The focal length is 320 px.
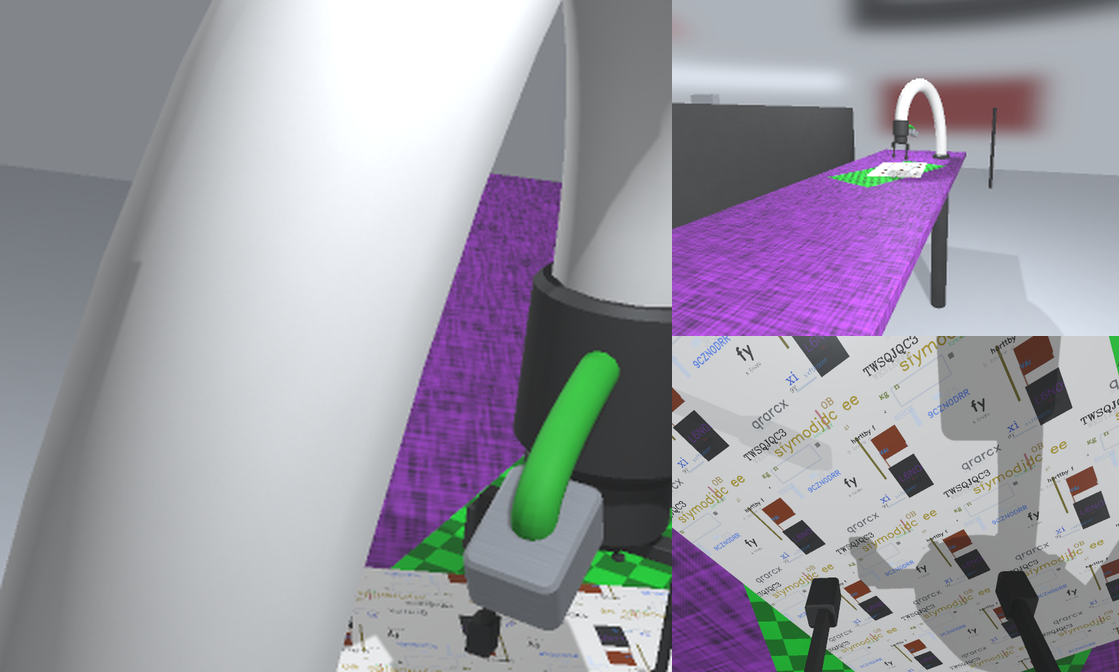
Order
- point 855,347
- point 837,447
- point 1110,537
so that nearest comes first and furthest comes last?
point 855,347 < point 837,447 < point 1110,537

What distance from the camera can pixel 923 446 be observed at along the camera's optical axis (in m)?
0.141

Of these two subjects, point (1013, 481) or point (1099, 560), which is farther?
point (1099, 560)

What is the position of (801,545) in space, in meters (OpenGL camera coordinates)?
(-0.050, -0.022, -0.170)

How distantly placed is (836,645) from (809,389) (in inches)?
6.58

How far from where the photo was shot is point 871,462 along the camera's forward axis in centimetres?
14.5

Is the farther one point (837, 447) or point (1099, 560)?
point (1099, 560)

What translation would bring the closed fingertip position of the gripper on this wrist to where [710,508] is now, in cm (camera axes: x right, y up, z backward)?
(-10.1, 3.0, -3.1)

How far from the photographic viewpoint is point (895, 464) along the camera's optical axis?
0.145 metres

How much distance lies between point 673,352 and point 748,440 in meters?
0.040

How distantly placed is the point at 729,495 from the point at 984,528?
12.8 centimetres

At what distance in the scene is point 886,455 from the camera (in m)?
0.143

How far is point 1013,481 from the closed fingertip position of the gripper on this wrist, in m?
0.068

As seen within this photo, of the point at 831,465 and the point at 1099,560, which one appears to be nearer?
the point at 831,465

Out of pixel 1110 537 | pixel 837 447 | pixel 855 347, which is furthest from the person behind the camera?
pixel 1110 537

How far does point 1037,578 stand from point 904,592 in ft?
0.255

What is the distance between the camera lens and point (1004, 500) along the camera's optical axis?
15.6 cm

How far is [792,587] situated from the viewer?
0.187 meters

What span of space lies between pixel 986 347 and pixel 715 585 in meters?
0.188

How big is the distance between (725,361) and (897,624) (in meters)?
0.170

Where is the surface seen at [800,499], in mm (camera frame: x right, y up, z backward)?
(-46, 2, -155)

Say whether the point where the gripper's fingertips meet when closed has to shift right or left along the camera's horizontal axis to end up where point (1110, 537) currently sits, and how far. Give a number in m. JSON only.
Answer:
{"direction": "right", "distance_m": 0.105}

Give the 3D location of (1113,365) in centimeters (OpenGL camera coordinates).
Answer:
(8.5, 5.4, -12.4)

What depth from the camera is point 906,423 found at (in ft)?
0.444

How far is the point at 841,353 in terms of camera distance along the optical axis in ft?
0.396

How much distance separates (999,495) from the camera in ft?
0.507
